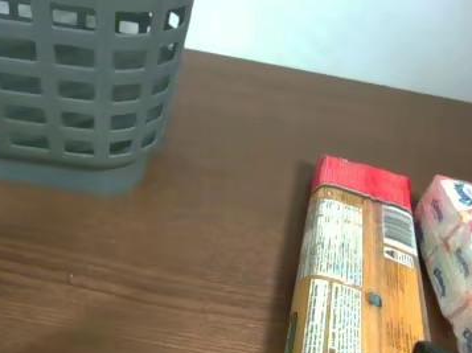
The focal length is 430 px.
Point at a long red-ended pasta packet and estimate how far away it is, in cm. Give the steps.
Pixel: (356, 325)
Endpoints: (293, 299), (425, 319)
Apparent size = sqrt((425 - 293)^2 + (319 - 299)^2) = 134 px
Physical size: about 8.5 cm
Distance = focal length * physical size / apparent size = 430 * 8.5 / 134 = 27.3 cm
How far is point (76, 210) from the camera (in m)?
0.326
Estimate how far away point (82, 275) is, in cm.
28.3
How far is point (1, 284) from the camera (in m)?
0.269
